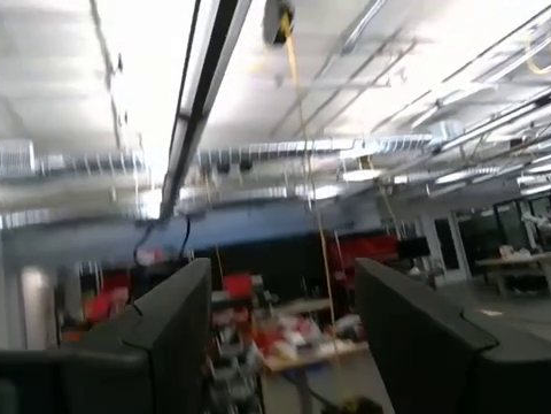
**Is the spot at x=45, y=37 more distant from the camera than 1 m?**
yes

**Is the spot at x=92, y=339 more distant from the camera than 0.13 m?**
no

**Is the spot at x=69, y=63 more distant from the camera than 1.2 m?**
yes

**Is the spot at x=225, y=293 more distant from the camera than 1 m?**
yes

